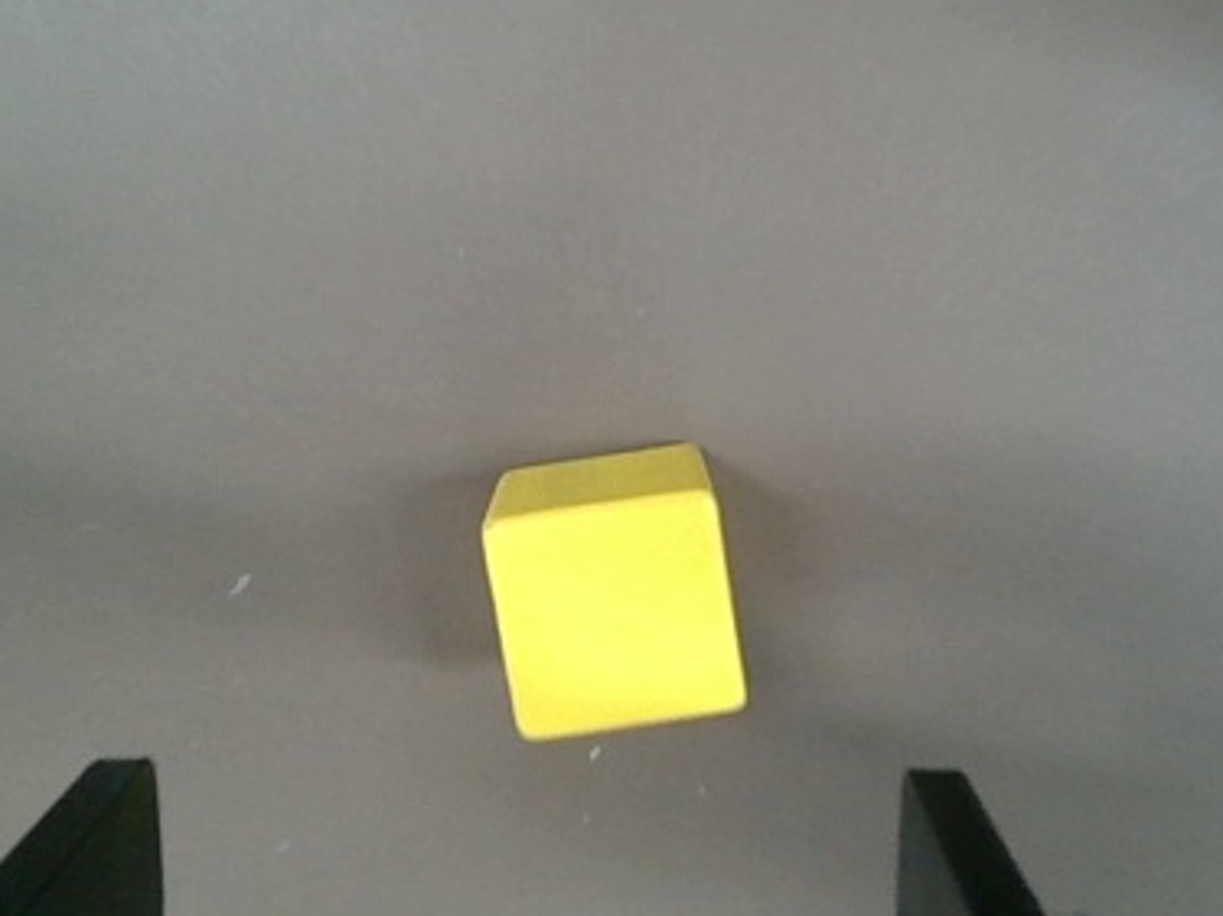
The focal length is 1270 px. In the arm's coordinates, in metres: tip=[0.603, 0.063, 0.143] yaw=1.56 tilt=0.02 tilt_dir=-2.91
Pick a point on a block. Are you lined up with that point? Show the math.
Block: pixel (604, 549)
Spot straight below the gripper: (570, 577)
Error right in the image ≈ 0.008 m
Error up in the image ≈ 0.006 m
Image right, in the arm's axes = (cos(yaw), sin(yaw)) = (cos(1.56), sin(1.56)) = (0.011, 1.000)
Image up, in the arm's axes = (-sin(yaw), cos(yaw)) = (-1.000, 0.011)
Move = error right × image right + error up × image up = 0.008 × (0.011, 1.000) + 0.006 × (-1.000, 0.011) = (-0.006, 0.008) m
New position = tip + move = (0.603, 0.063) + (-0.006, 0.008) = (0.597, 0.071) m
Distance to move = √((-0.006)² + 0.008²) = 0.010 m
Lined up (within 0.02 m)? 0.010 < 0.02, so yes
